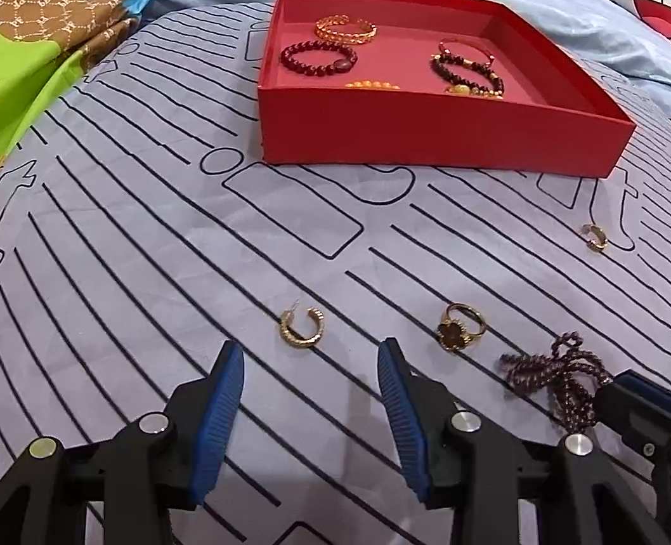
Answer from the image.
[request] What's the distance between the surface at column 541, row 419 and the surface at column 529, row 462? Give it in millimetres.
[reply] roughly 87 mm
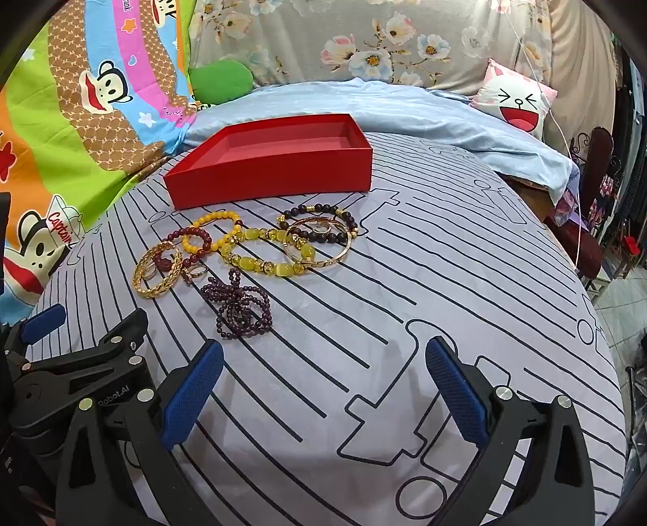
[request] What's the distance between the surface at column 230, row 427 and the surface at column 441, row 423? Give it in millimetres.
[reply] roughly 112 mm
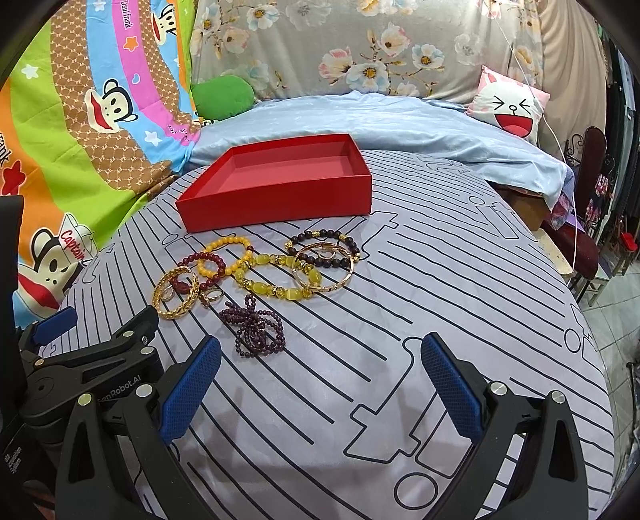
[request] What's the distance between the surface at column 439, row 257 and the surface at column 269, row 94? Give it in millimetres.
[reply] roughly 1339 mm
